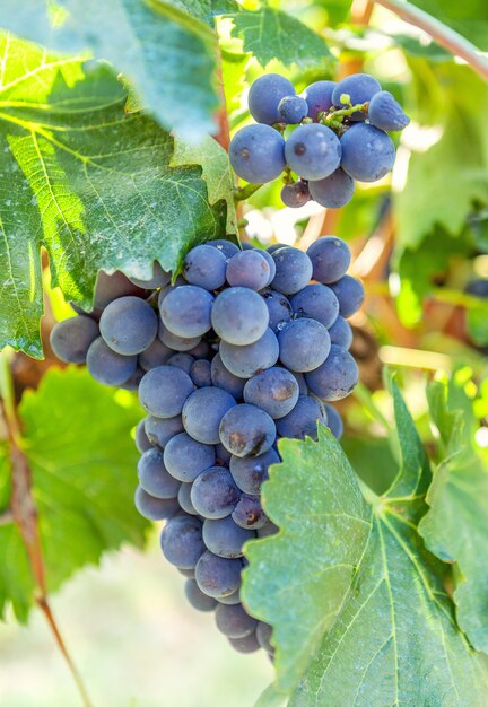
**Question:** Does a 4 centimetres opening suffice to grasp the blue grape located at (129, 325) across its width?
**Answer:** yes

**Question:** Does a 15 centimetres opening suffice to grasp the grape bunch located at (220, 392) across its width?
**Answer:** yes

